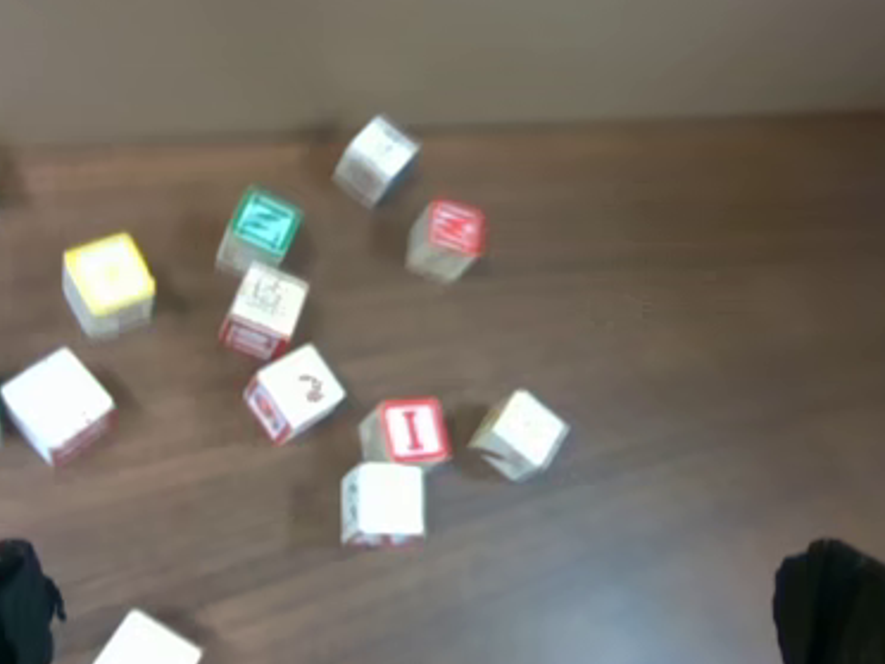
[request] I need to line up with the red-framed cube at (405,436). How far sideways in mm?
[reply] 9 mm left.
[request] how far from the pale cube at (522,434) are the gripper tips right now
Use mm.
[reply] 305 mm.
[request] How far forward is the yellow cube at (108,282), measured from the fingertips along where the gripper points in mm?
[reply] 242 mm.
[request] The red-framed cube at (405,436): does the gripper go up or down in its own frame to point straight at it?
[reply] Down.
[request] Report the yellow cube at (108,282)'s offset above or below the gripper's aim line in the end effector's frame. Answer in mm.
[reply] 69 mm down.
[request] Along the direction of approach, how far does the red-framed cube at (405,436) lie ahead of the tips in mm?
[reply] 231 mm.
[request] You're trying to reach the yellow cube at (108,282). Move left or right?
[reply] Left.
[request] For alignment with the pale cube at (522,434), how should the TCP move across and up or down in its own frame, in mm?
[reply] 50 mm right; 160 mm down.
